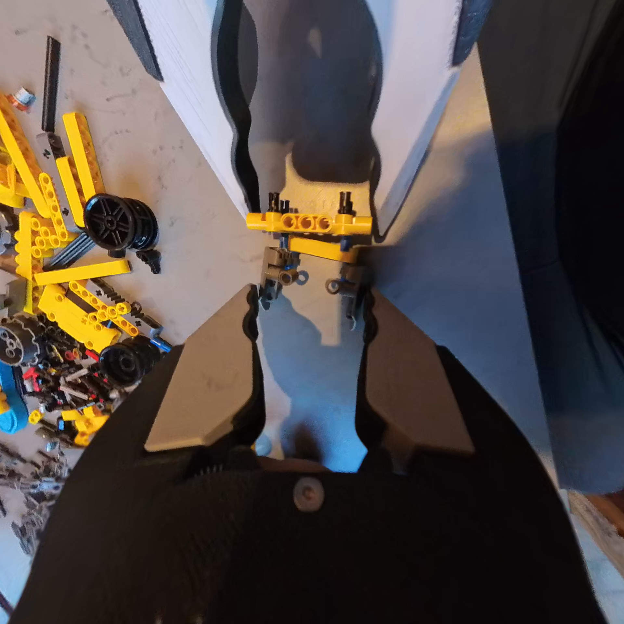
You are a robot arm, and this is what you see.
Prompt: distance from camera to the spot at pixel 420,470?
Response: 0.062 metres.

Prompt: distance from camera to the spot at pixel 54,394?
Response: 0.200 metres.

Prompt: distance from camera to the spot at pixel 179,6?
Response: 0.071 metres.

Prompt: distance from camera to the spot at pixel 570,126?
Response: 0.186 metres.

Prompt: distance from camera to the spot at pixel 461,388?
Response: 0.076 metres.

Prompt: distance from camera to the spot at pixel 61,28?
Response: 0.142 metres.

